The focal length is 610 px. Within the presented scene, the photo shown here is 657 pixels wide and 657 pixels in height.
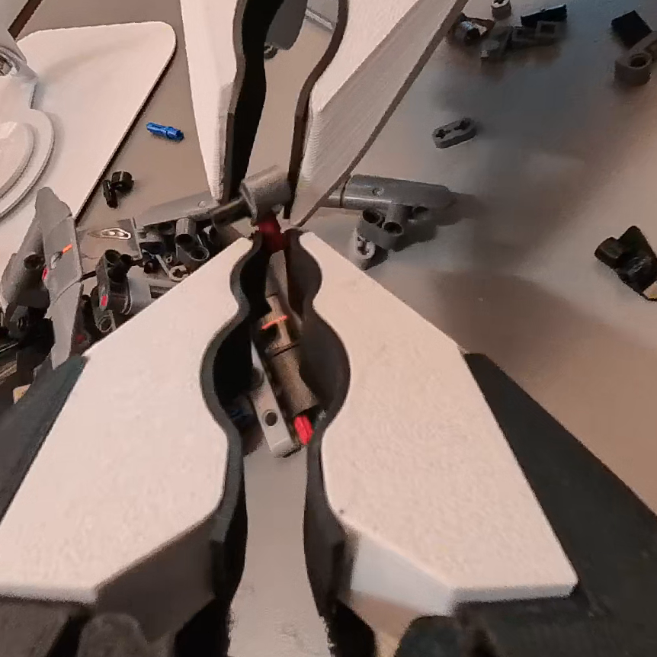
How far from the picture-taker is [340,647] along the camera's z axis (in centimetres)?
17.2

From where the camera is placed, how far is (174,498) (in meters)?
0.07

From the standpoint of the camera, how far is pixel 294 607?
182 mm

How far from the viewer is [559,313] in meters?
0.19

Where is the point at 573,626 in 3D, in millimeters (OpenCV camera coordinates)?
(23, 29, 64)

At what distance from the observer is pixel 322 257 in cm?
11.8

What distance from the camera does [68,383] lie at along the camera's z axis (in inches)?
3.42

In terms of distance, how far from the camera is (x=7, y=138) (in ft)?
1.10

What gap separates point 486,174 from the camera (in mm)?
221

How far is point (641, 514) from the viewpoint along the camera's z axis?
0.07 metres
